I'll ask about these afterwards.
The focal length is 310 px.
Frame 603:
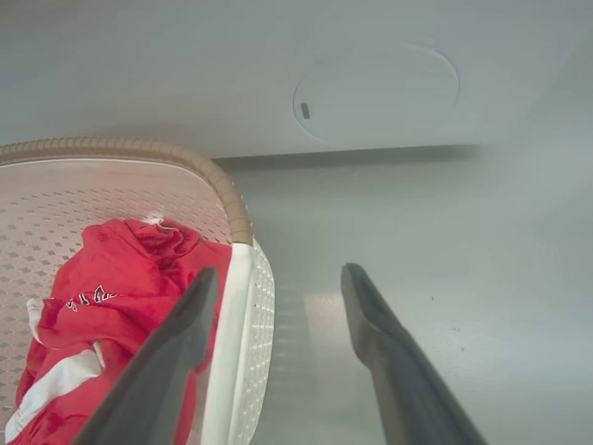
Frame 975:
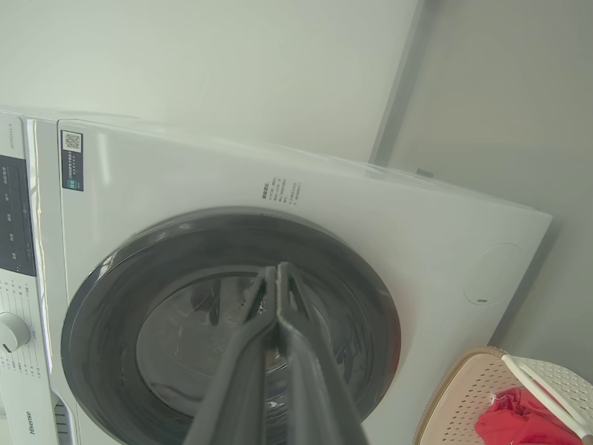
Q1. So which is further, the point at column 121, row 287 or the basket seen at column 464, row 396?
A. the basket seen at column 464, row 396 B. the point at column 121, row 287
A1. A

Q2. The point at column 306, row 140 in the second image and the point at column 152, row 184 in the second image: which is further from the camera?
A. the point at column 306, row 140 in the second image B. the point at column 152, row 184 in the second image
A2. A

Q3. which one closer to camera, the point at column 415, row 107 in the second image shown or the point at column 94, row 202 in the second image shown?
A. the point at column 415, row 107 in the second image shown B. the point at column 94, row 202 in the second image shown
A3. B

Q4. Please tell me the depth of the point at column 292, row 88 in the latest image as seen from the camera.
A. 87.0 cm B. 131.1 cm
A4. A

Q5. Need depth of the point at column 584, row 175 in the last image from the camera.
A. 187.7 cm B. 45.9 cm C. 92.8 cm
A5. B

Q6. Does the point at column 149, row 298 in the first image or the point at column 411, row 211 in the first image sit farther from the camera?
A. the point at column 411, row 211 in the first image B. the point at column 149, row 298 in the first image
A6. A

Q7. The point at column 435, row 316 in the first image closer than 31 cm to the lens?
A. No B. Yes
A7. B

